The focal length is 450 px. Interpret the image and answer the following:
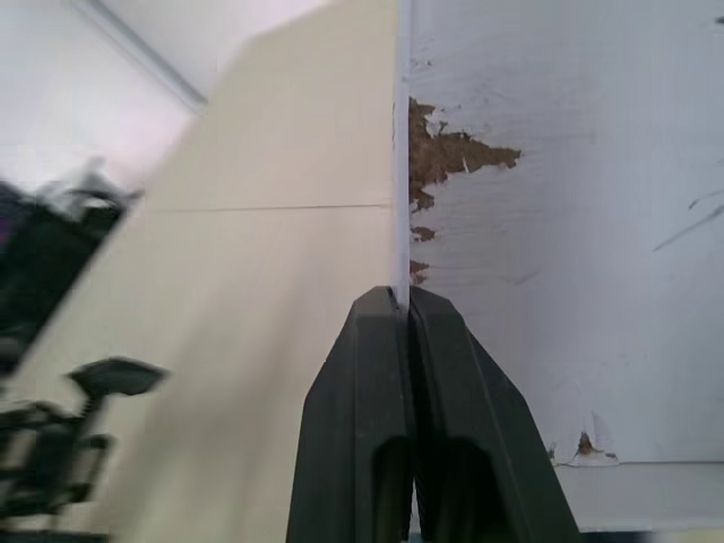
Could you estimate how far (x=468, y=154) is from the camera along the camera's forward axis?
12.6 centimetres

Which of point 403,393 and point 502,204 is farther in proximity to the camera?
point 502,204

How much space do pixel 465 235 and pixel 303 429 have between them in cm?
8.0

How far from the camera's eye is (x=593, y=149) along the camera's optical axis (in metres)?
0.126

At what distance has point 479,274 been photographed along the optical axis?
0.123 m

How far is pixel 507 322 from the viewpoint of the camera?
0.122 metres

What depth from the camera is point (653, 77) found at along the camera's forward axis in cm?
12.8

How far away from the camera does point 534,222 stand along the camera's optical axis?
4.79 inches

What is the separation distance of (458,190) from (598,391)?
0.067 metres

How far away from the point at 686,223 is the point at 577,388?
0.175ft

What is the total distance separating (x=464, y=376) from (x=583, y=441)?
0.078m

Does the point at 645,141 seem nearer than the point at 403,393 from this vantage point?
No

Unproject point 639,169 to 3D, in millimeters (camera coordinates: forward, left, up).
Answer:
(125, -80, 29)

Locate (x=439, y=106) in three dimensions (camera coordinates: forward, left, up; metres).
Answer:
(0.129, -0.024, 0.048)

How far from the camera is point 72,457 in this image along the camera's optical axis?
0.240m

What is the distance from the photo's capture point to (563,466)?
0.399 ft

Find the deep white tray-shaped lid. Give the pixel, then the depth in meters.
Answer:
(554,226), 0.122 meters
